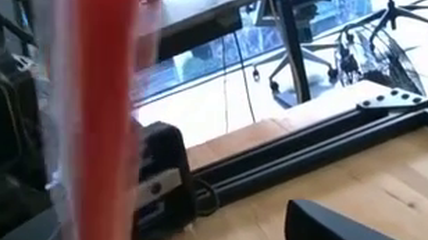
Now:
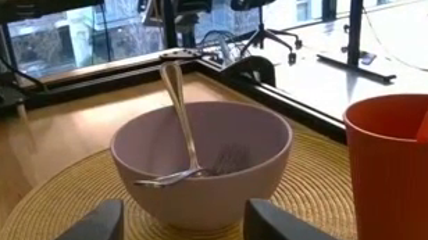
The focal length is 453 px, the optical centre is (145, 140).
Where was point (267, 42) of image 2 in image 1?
[400, 21]
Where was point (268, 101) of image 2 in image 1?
out of view
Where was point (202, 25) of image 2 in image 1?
[320, 15]
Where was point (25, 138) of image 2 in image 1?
out of view
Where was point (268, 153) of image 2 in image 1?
out of view
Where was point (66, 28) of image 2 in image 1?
hidden
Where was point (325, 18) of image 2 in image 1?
out of view
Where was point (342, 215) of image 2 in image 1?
out of view
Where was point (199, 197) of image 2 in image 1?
out of view
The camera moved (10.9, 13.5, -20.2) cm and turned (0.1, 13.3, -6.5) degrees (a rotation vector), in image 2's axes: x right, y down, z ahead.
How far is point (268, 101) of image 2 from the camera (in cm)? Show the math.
Match in image 1: out of view, so can't triangulate
Depth ≈ 60.9 cm
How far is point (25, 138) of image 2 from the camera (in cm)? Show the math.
Match in image 1: out of view, so can't triangulate
Depth ≈ 60.7 cm
